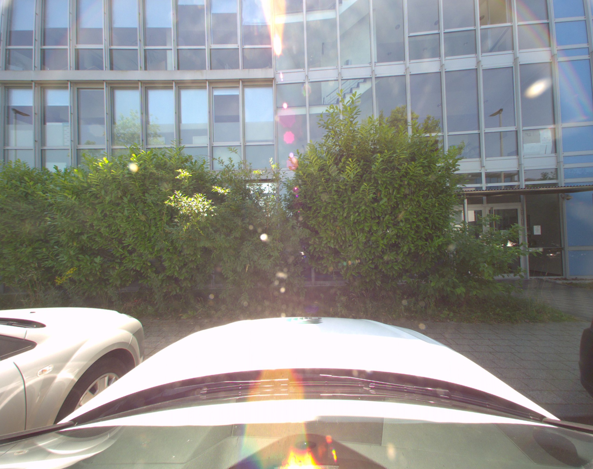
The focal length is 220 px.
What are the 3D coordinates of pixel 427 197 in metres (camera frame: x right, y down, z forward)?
(2.27, -0.64, 3.97)

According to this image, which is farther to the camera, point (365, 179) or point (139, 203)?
point (139, 203)

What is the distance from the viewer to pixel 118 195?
392cm

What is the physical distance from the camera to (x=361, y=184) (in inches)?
134

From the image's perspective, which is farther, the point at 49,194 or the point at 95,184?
the point at 49,194

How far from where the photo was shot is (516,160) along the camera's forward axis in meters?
7.63

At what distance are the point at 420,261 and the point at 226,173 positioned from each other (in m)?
4.02

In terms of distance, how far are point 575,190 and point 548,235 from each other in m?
1.62

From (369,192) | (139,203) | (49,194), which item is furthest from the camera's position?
(49,194)

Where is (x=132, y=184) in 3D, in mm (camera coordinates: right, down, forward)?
(-3040, -866, 4003)

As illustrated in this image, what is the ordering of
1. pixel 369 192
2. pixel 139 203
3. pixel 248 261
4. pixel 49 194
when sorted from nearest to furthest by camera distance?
1. pixel 248 261
2. pixel 369 192
3. pixel 139 203
4. pixel 49 194

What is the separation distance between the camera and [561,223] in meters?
7.45

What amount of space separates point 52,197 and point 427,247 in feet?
24.5

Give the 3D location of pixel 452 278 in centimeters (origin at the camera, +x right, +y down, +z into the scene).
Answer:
(255, 75, 373)

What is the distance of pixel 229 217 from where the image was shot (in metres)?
4.38

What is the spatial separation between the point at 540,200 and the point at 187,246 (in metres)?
11.7

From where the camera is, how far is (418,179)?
12.1 ft

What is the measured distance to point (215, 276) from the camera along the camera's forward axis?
447cm

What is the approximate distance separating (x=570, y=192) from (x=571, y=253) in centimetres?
203

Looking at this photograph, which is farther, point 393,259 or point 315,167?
point 393,259

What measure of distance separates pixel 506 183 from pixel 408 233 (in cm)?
905

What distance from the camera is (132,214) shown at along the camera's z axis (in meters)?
3.88

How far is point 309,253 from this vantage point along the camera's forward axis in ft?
15.4
